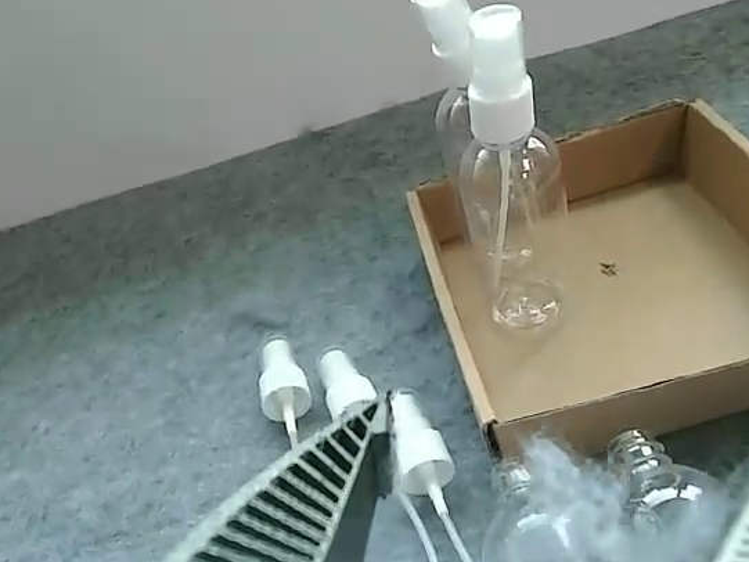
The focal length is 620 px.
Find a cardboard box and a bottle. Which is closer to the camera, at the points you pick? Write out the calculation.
Cardboard box: at (702, 270), depth: about 28.5 cm
Bottle: at (511, 166), depth: about 22.4 cm
Comparison: 22.4 < 28.5
Answer: bottle
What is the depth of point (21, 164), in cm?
44.7
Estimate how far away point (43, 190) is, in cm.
46.2
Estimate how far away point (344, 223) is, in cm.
37.9
